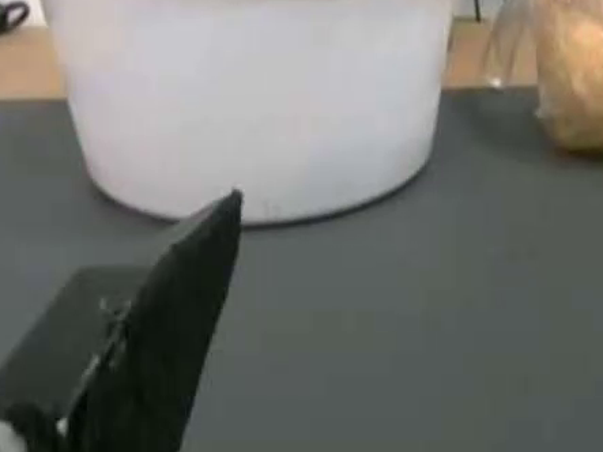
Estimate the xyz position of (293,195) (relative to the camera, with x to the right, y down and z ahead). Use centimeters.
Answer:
(-0.2, -1.1, 31.1)

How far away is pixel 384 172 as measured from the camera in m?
0.330

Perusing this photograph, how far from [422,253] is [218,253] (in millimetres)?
174

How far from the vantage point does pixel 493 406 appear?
20.2 cm

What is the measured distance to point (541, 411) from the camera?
199mm

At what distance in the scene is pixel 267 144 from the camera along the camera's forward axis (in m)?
0.298

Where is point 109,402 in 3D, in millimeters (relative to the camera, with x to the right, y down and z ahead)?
(-25, 18, 94)

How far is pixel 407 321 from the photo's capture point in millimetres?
245

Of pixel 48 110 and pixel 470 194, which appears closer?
pixel 470 194

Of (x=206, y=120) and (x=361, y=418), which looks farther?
(x=206, y=120)

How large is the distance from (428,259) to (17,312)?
15.9cm

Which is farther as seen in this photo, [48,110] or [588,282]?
[48,110]

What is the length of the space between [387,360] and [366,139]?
109 mm

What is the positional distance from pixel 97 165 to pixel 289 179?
0.096 m

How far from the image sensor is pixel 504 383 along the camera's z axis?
0.694 feet

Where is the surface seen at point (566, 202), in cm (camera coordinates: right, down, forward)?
(13.5, -0.9, 31.8)

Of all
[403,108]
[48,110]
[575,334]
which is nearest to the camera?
[575,334]

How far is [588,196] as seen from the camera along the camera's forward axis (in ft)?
1.056

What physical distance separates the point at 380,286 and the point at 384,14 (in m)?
0.092

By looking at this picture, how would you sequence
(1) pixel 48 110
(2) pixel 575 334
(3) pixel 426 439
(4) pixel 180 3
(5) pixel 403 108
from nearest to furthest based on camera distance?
(3) pixel 426 439 < (2) pixel 575 334 < (4) pixel 180 3 < (5) pixel 403 108 < (1) pixel 48 110

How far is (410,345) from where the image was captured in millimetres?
233

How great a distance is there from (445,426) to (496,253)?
10.0cm

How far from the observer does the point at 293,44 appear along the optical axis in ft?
0.920
